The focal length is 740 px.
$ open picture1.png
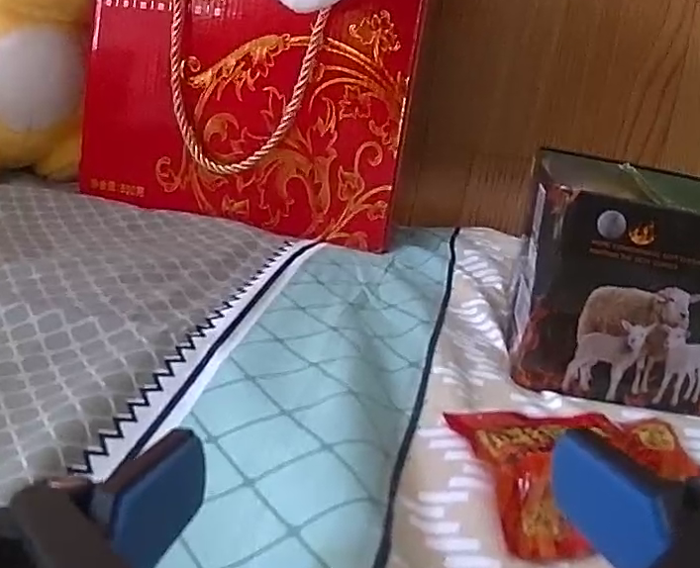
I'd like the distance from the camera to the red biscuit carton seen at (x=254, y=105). I'd estimate 16.9 inches.
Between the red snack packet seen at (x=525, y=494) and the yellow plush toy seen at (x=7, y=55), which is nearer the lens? The red snack packet is closer to the camera.
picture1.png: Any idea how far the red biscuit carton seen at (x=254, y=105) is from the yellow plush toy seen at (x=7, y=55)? Around 6.6 inches, point to point.
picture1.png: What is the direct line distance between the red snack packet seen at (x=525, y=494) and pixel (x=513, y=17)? I'd say 14.6 inches.
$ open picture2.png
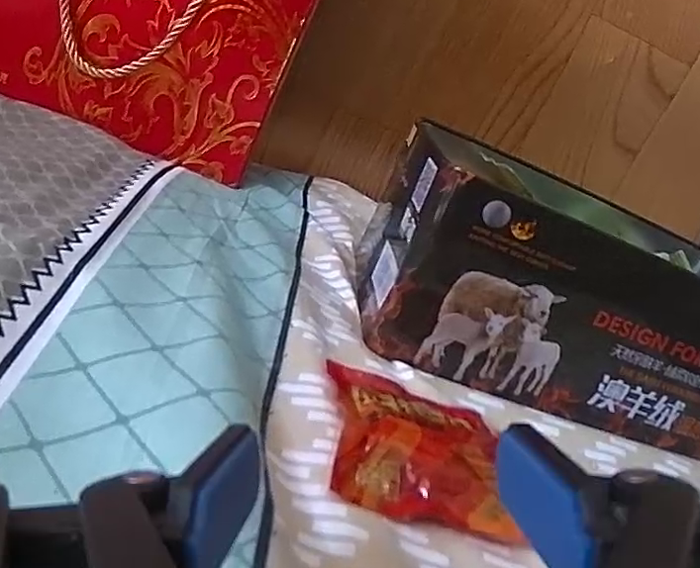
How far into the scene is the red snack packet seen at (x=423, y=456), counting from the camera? Close to 9.0 inches.
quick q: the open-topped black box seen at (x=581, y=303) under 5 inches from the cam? no
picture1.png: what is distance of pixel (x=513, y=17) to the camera Approximately 19.0 inches.
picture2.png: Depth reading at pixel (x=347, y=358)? It's about 11.3 inches away.
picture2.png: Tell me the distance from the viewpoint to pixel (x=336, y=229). The camera is 16.4 inches from pixel (x=336, y=229).
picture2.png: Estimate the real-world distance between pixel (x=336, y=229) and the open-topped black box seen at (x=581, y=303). Estimated: 6.5 inches.
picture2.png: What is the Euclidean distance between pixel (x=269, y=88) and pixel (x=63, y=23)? I get 5.0 inches.
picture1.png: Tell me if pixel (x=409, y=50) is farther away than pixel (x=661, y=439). yes
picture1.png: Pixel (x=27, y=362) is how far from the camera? 9.9 inches or so.
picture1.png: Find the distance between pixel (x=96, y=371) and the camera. That's 9.7 inches.
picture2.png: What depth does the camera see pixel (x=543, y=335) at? Estimated at 11.9 inches.
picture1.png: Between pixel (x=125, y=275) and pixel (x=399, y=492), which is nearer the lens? Pixel (x=399, y=492), by the look of it.
